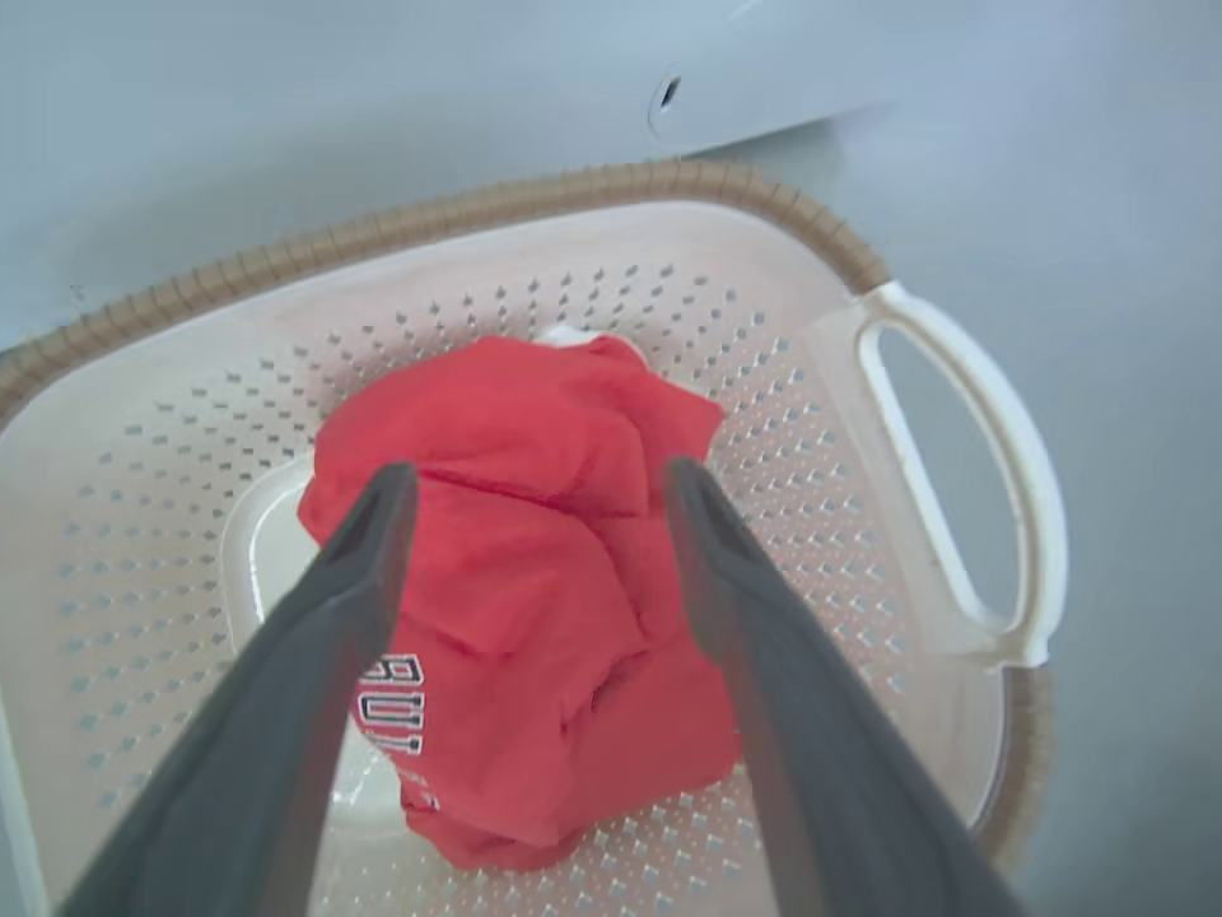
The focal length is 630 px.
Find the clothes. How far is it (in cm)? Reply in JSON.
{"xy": [519, 561], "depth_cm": 21.7}
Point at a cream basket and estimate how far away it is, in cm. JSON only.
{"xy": [127, 446], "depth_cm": 21.7}
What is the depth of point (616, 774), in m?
0.233
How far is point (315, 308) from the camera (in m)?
0.213
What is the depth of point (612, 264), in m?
0.227
